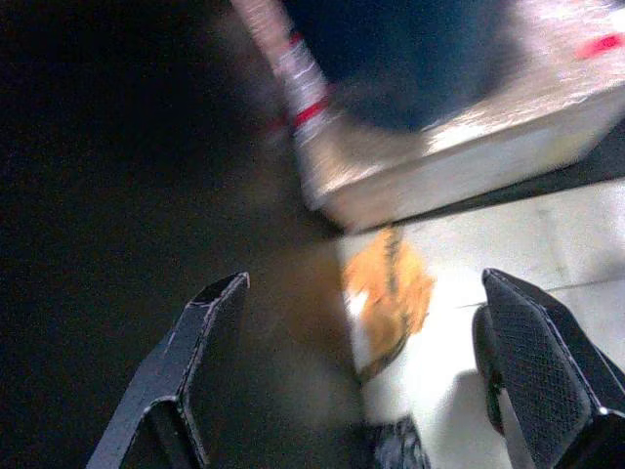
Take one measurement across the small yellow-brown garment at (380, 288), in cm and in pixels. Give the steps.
True size: about 16.0 cm
Edges: (355, 255), (414, 333)
Apparent size = sqrt((414 - 355)^2 + (333 - 255)^2) = 98 px
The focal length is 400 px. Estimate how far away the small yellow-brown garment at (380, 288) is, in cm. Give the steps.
Depth = focal length * true size / apparent size = 400 * 16.0 / 98 = 65.3 cm
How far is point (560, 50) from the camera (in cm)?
46.3
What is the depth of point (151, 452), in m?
0.07
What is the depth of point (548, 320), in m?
0.08
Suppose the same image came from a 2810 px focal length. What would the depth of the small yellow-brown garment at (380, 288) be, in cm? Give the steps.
Depth = focal length * true size / apparent size = 2810 * 16.0 / 98 = 458.8 cm
